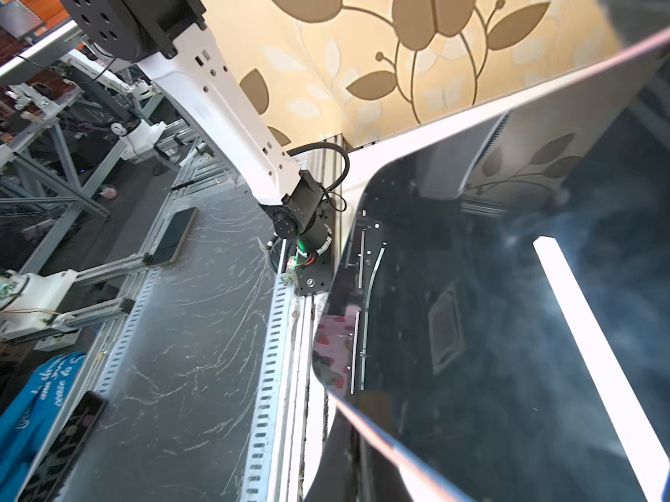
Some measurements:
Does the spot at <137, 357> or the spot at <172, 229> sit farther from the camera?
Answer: The spot at <172, 229>, it's more distant.
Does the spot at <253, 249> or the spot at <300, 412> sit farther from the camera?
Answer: The spot at <253, 249>, it's more distant.
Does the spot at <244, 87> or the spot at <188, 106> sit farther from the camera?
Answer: The spot at <244, 87>, it's more distant.
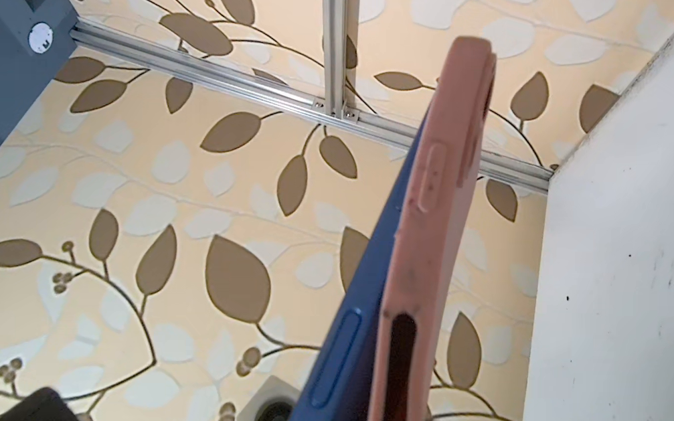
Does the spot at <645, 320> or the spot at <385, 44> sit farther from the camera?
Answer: The spot at <385, 44>, it's more distant.
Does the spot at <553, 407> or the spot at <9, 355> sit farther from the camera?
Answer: The spot at <9, 355>, it's more distant.
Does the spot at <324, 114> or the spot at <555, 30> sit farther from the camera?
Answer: The spot at <324, 114>, it's more distant.
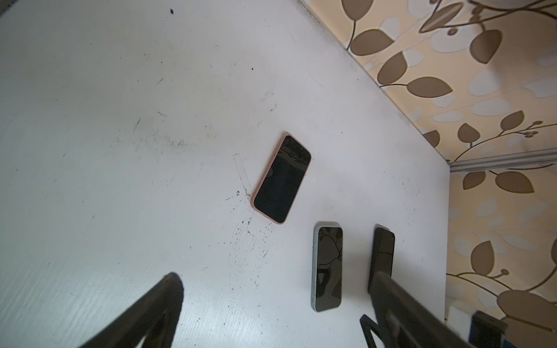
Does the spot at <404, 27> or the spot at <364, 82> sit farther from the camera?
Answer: The spot at <364, 82>, it's more distant.
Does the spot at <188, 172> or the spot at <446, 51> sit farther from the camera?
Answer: The spot at <446, 51>, it's more distant.
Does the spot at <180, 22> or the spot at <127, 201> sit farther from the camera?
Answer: The spot at <180, 22>, it's more distant.
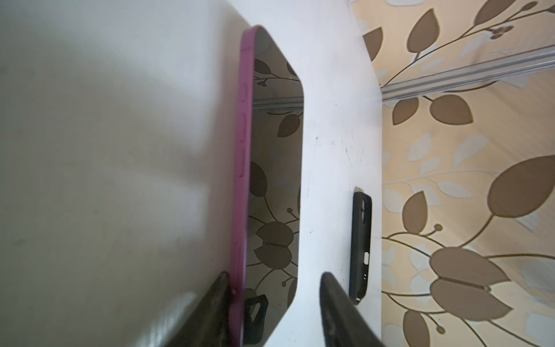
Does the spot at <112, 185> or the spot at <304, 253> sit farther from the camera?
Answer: The spot at <304, 253>, it's more distant.
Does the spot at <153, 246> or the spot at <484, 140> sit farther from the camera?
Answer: The spot at <484, 140>, it's more distant.
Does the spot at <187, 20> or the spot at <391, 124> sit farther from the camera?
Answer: The spot at <391, 124>, it's more distant.
